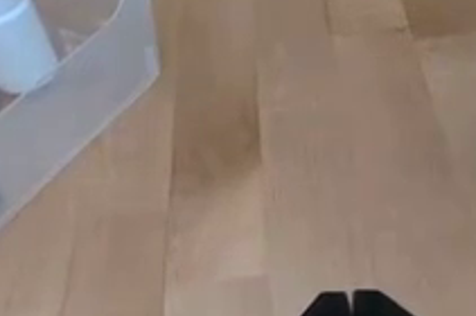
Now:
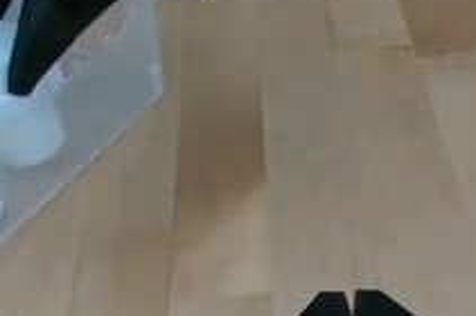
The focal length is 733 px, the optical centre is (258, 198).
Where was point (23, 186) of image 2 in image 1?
[17, 171]
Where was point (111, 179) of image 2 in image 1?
[106, 163]
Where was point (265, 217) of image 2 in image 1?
[261, 201]
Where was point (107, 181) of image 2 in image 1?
[102, 166]
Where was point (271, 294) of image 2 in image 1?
[268, 277]
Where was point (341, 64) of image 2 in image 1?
[338, 47]
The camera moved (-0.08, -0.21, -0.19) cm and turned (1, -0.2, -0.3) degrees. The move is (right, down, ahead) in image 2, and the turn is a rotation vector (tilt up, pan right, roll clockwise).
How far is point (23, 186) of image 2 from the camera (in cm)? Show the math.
Match in image 1: (17, 171)
Lens distortion: small
Corrected for the turn = (17, 171) rotated by (-1, 0.2, 0.3) degrees = (20, 183)
Shift in x = 20 - 23 = -3 px, too small to triangulate
Estimated depth ~ 37.1 cm
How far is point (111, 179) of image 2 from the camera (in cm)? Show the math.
Match in image 1: (106, 163)
Lens distortion: small
Corrected for the turn = (106, 163) rotated by (-1, 0.2, 0.3) degrees = (109, 175)
Shift in y = 175 - 179 = -4 px, too small to triangulate
Estimated depth ~ 38.9 cm
